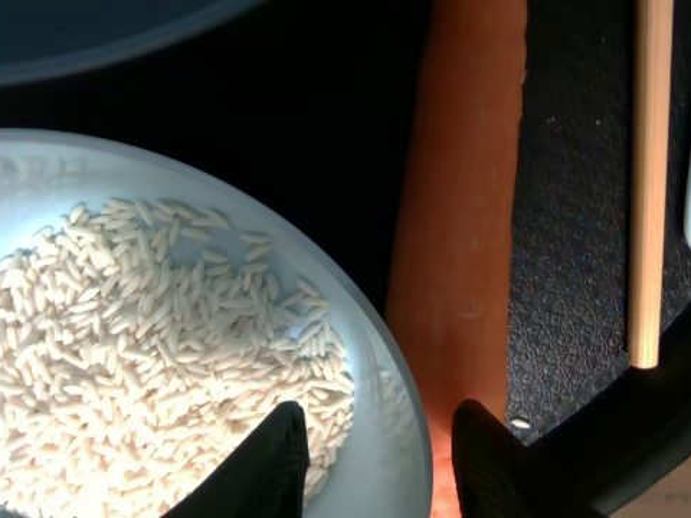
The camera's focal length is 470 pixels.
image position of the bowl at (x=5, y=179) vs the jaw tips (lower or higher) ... Higher.
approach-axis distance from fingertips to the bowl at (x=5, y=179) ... 2.0 cm.
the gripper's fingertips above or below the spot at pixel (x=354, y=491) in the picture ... Above.
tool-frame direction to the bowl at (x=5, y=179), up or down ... Up.
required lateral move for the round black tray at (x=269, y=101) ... Left.
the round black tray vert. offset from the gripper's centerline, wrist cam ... Up by 5.8 cm.
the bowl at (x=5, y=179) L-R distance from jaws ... Left by 7.5 cm.
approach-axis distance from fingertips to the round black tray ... 4.1 cm.
